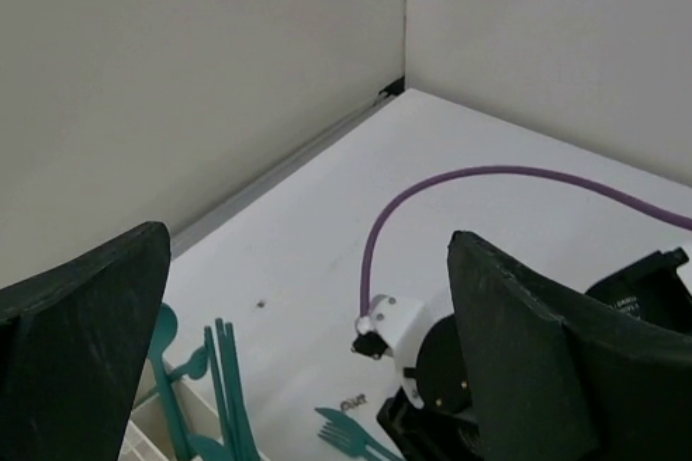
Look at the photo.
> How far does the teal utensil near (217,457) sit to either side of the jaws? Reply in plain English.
Estimate: 5.5 centimeters to the left.
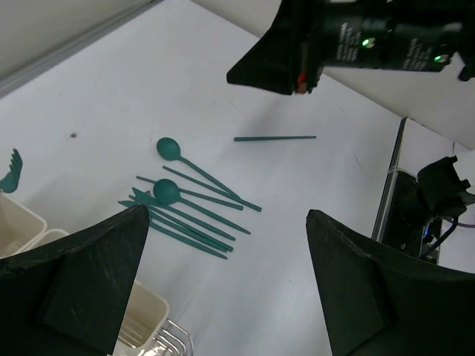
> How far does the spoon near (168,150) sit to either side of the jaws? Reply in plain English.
Estimate: 11.9 centimeters to the left.
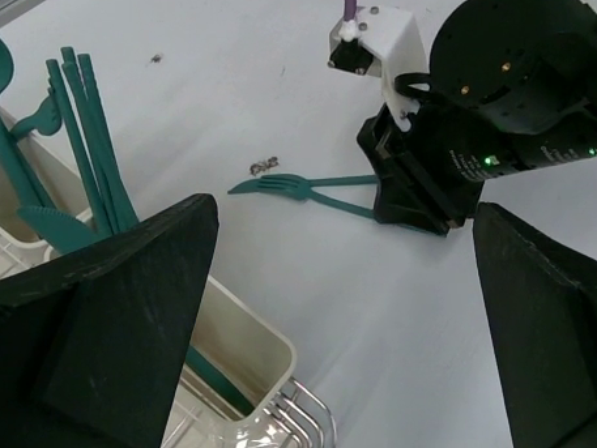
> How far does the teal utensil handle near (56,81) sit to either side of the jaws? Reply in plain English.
Estimate: 13.7 centimeters to the left.
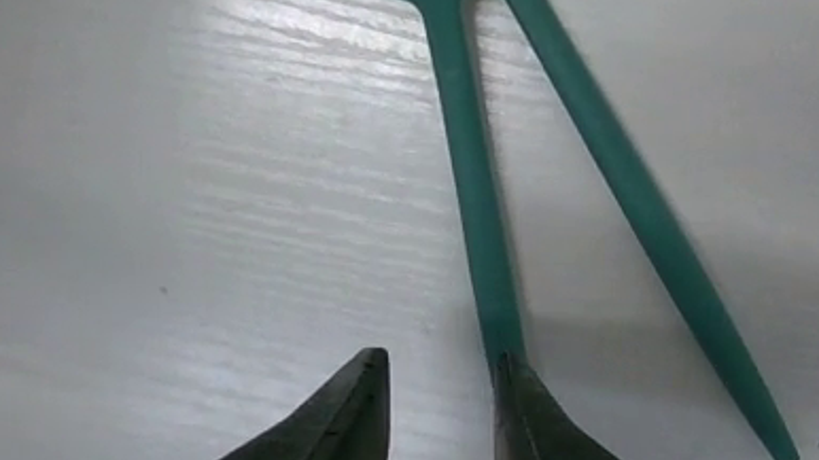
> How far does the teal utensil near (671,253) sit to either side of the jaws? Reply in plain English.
Estimate: 4.7 centimeters to the right.
